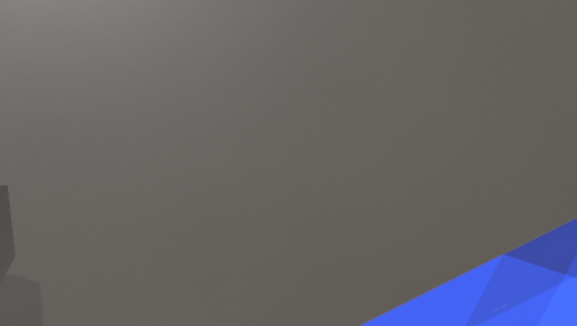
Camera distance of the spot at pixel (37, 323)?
0.164 m.
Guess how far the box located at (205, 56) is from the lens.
0.155 m.
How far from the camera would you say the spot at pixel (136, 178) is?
0.159 m.
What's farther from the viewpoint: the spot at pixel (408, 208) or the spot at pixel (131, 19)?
The spot at pixel (408, 208).
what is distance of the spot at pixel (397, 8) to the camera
0.160 m.
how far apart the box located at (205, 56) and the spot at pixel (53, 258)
0.039 m.
